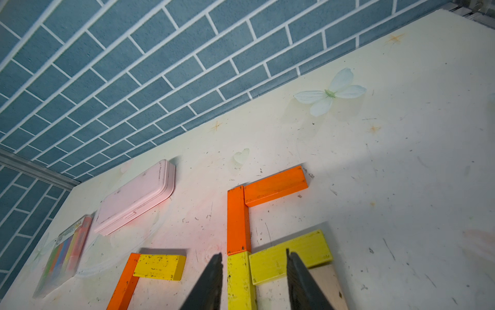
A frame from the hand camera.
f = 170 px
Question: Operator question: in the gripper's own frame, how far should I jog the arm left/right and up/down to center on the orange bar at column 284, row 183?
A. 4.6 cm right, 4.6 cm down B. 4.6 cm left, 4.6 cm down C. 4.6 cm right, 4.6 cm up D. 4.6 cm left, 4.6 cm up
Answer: A

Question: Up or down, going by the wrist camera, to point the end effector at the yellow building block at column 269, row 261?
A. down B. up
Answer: A

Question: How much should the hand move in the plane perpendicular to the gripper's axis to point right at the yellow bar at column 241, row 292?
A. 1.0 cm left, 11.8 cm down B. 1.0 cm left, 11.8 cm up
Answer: A

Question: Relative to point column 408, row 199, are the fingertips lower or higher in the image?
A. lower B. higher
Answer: A

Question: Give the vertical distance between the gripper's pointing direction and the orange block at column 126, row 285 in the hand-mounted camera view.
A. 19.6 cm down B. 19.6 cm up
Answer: A

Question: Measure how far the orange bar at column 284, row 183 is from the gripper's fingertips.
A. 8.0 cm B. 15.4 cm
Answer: B

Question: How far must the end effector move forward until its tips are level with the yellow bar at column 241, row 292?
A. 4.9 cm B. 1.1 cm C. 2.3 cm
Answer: A

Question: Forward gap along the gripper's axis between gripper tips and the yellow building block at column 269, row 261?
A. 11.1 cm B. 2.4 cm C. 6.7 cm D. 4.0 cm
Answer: C

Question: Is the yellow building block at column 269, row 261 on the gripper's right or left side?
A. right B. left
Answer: A

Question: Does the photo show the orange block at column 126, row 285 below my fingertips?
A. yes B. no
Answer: A

